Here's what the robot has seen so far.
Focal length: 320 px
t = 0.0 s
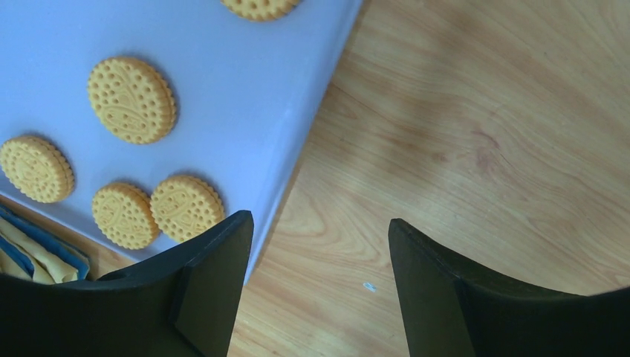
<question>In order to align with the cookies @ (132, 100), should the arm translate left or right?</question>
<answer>Left.</answer>
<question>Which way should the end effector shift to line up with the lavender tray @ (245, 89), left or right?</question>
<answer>Left.</answer>
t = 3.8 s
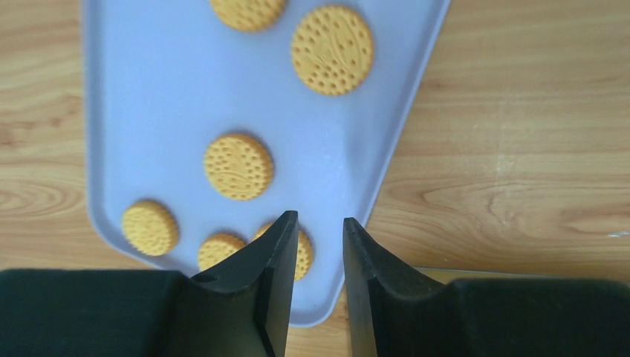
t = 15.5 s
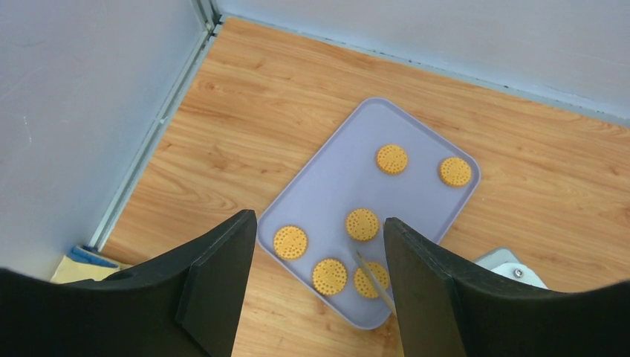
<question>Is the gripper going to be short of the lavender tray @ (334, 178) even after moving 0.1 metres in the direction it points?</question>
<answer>Yes.</answer>
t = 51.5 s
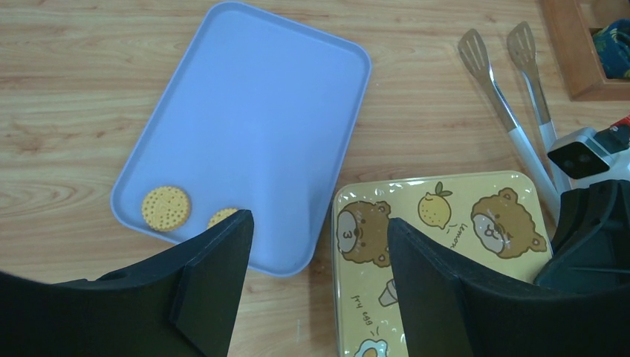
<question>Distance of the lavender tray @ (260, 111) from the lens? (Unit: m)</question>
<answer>About 0.386 metres.</answer>
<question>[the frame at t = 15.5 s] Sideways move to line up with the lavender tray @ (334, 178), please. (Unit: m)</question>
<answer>0.017 metres to the right.</answer>
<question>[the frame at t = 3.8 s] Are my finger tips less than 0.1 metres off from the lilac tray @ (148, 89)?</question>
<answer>No.</answer>
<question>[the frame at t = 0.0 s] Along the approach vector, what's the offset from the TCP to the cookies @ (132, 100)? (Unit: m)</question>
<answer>About 0.063 metres.</answer>
